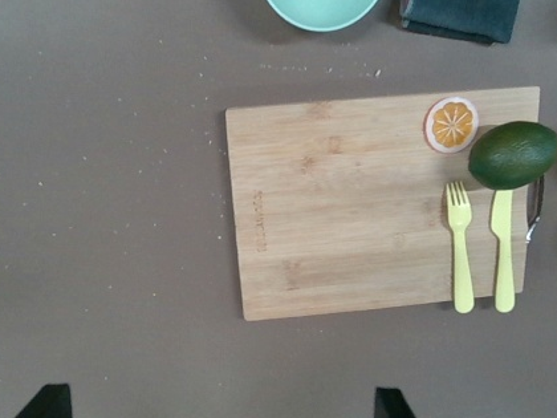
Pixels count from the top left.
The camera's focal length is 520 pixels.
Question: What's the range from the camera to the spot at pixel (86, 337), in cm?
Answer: 58.3 cm.

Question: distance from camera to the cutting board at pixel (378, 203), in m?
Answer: 0.558 m.

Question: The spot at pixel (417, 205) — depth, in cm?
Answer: 56.3 cm.

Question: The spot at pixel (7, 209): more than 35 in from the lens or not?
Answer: No.

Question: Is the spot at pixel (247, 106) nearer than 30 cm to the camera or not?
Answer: No.

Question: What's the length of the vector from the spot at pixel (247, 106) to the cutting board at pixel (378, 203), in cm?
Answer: 17.4 cm.

